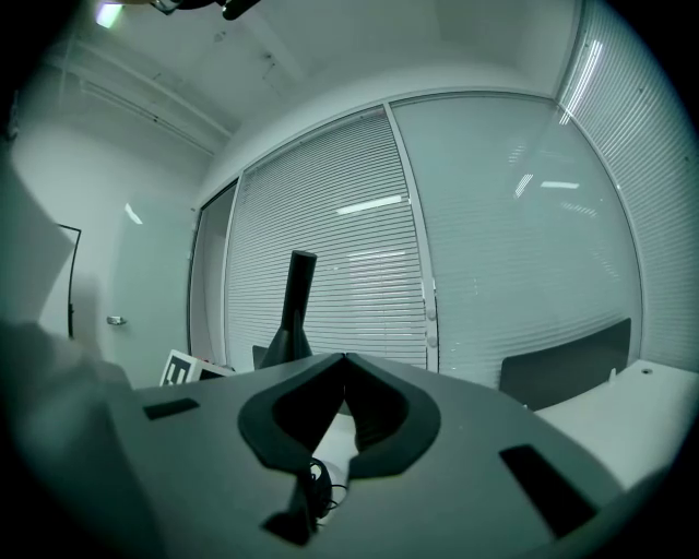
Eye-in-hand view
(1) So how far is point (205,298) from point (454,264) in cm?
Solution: The actual distance between point (205,298) and point (454,264) is close to 237.5 centimeters.
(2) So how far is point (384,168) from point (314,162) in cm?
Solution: The actual distance between point (384,168) and point (314,162) is close to 44.6 centimeters.
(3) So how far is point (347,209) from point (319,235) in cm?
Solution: The actual distance between point (347,209) and point (319,235) is close to 17.9 centimeters.
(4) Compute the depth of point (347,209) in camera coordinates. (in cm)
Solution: Point (347,209) appears at a camera distance of 71.8 centimeters.
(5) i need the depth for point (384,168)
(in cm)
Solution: The estimated depth of point (384,168) from the camera is 67.7 centimeters.
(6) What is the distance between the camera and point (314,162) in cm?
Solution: The distance from the camera to point (314,162) is 84.8 centimeters.
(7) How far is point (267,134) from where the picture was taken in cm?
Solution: Point (267,134) sits 109.4 centimeters from the camera.
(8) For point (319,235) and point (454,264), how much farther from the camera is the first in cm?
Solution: The camera's distance to point (319,235) is greater than its distance to point (454,264) by 23.1 centimeters.
